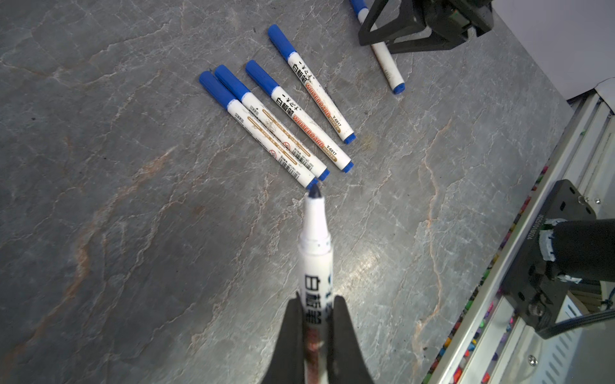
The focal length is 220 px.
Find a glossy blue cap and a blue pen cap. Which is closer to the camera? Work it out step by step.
Glossy blue cap: pixel (210, 83), depth ≈ 19.3 cm
Blue pen cap: pixel (280, 42), depth ≈ 22.2 cm
Comparison: 19.3 < 22.2
Closer to the camera: glossy blue cap
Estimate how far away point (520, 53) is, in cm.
35.0
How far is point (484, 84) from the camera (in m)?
0.309
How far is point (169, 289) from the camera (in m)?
0.165
